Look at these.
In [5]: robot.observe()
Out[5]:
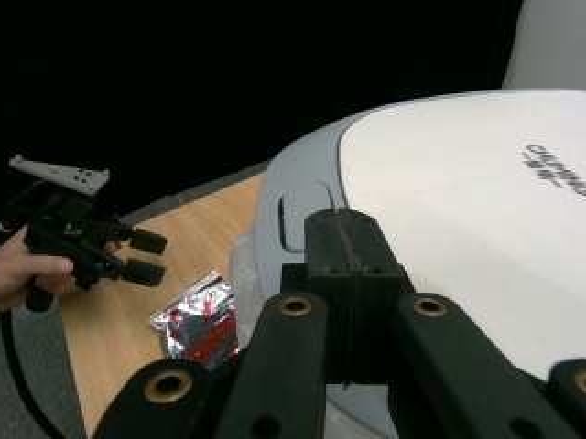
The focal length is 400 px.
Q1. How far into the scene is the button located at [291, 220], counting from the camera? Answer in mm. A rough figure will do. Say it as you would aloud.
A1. One hundred fifty millimetres.

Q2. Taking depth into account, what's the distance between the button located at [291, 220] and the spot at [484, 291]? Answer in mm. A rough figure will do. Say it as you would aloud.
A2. Seventy millimetres.

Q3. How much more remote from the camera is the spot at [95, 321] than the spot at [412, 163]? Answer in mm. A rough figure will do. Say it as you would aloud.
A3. Two hundred eighty-one millimetres.

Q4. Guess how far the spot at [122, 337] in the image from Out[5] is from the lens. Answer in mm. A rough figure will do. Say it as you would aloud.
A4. Four hundred twenty-five millimetres.

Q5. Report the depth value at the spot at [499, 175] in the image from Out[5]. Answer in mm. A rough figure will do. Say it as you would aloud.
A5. One hundred fifty-one millimetres.

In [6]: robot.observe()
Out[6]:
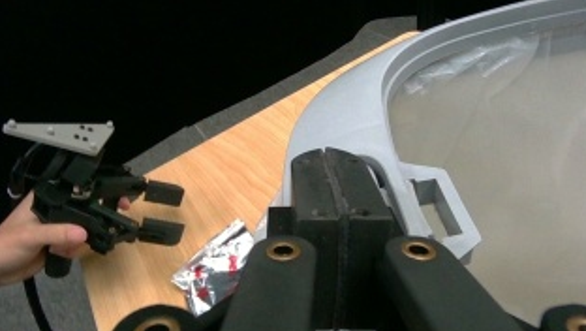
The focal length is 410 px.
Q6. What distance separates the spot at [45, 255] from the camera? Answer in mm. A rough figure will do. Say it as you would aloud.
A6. Three hundred eighty-five millimetres.

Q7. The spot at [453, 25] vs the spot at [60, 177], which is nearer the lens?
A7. The spot at [453, 25].

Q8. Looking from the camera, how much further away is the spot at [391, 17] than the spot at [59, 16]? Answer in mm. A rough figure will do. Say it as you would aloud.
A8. Six hundred fifty-eight millimetres.

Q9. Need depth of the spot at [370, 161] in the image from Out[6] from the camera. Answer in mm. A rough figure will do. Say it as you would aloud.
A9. Ninety-nine millimetres.

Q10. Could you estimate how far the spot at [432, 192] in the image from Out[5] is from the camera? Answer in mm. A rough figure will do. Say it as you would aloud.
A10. One hundred forty-nine millimetres.

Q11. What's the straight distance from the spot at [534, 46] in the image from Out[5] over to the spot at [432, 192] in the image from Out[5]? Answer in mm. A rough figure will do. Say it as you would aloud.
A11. One thousand eight hundred sixty-four millimetres.

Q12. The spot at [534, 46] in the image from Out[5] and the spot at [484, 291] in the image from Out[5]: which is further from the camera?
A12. The spot at [534, 46] in the image from Out[5].

